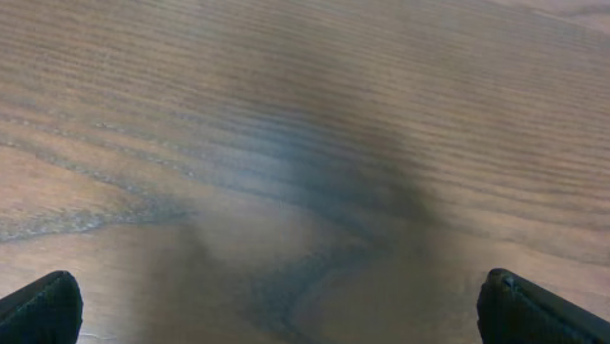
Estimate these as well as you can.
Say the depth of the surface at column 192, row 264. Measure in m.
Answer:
~0.165 meters
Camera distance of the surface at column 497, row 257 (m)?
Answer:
~0.203 meters
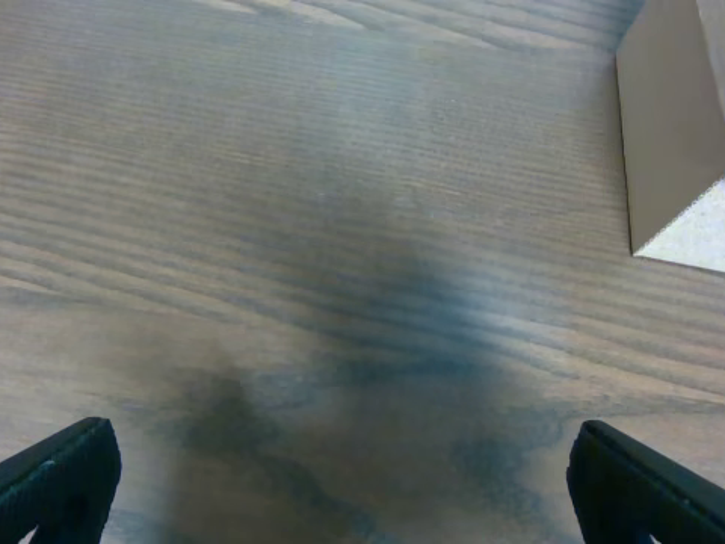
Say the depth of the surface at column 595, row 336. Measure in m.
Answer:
~0.195 meters
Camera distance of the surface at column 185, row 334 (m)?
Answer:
~0.181 meters
